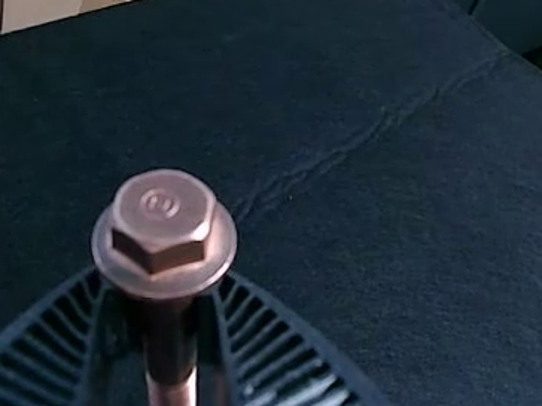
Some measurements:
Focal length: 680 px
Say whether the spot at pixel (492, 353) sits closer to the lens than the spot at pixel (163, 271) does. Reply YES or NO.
NO
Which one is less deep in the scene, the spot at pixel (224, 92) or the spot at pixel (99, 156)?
spot at pixel (99, 156)
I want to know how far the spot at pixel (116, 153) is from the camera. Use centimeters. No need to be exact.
39
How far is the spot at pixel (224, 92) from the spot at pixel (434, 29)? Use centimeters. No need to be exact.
26
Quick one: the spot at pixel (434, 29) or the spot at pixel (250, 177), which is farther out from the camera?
spot at pixel (434, 29)
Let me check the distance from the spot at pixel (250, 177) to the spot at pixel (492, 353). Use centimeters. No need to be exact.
17
